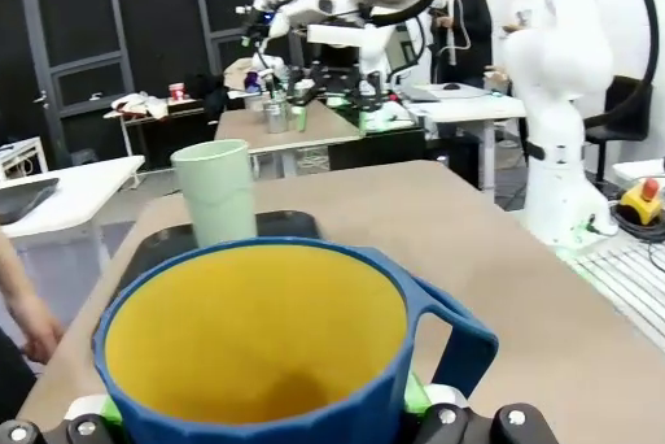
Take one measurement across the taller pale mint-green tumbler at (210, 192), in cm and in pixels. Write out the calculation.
Actual size ≈ 7.5 cm
Endpoints: (185, 198), (251, 185)
Size in the image = √((251 − 185)² + (198 − 185)²) = 67 px
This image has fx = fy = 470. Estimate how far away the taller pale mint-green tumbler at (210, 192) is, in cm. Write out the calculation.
Depth = focal length × actual size ÷ size in the image = 470 × 7.5 ÷ 67 = 52.6 cm
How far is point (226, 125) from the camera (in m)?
2.245
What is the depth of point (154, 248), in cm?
67.2
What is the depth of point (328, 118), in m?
2.107
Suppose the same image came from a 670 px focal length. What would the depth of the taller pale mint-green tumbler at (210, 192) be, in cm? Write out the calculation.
Depth = focal length × actual size ÷ size in the image = 670 × 7.5 ÷ 67 = 75.0 cm
